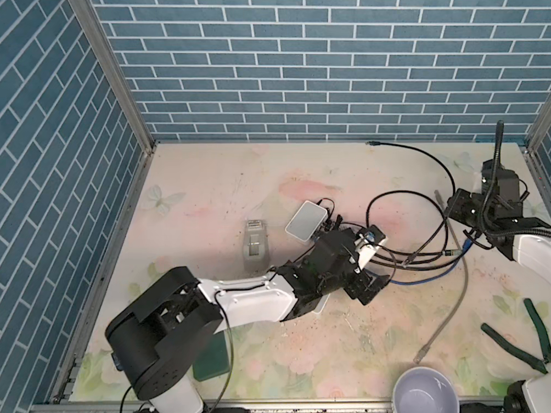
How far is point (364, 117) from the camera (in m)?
1.209
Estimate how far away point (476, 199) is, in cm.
82.8
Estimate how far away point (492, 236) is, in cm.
69.3
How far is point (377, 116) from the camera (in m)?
1.203
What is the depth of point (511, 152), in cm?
125.8
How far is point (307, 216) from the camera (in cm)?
104.0
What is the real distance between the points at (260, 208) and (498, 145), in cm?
62.8
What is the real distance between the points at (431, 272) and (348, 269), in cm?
29.0
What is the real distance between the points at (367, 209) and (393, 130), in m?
0.312
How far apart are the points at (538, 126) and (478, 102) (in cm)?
21.1
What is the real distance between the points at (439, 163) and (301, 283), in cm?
49.8
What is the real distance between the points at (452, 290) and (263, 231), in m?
0.477
